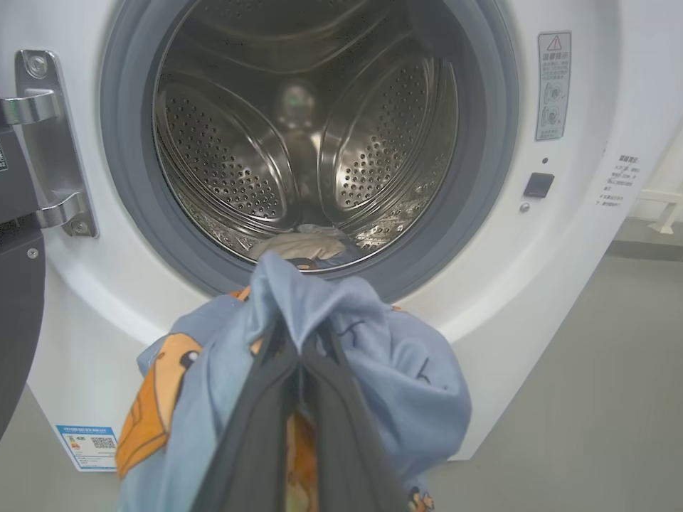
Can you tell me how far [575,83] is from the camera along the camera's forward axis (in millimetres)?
270

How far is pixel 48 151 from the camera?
0.707 feet

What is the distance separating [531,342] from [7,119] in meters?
0.502

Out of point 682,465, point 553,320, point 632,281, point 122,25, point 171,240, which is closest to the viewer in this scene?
point 122,25

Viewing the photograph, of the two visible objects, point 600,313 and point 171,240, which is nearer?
point 171,240

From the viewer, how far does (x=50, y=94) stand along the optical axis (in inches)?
7.99

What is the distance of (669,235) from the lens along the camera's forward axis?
1395 mm

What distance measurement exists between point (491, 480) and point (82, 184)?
64.6 centimetres

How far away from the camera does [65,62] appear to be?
20.1 cm

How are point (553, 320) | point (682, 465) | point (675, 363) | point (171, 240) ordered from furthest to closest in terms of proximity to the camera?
point (675, 363), point (682, 465), point (553, 320), point (171, 240)

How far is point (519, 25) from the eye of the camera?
24.2 cm

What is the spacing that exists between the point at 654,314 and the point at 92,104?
1.352m

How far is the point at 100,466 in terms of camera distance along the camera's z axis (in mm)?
417

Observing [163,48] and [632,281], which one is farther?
[632,281]

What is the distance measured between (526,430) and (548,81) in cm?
58.9

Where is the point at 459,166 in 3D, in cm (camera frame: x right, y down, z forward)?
(10.2, -7.7, 31.2)

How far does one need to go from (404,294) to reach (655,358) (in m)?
0.860

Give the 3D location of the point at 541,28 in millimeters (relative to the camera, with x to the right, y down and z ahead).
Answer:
(138, -158, 245)

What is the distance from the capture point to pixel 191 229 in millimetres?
306

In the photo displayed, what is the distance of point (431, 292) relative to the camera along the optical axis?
36.7cm

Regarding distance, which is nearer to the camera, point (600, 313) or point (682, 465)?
point (682, 465)

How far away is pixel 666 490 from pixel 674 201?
1.229 meters

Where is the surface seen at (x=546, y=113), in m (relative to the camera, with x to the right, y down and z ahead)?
(0.160, -0.111, 0.281)
